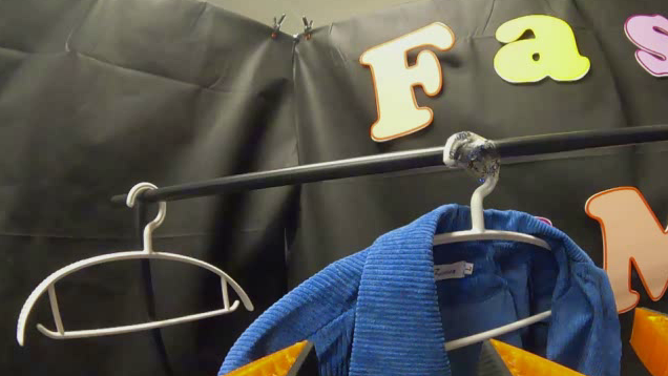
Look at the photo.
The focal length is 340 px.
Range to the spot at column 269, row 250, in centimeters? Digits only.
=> 78.2
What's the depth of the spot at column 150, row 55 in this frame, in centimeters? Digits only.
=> 61.7
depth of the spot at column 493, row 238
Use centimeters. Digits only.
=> 23.6
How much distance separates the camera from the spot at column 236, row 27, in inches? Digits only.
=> 32.9
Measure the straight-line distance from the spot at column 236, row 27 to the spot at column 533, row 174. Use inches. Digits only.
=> 34.4
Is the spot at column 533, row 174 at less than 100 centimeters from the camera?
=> Yes.
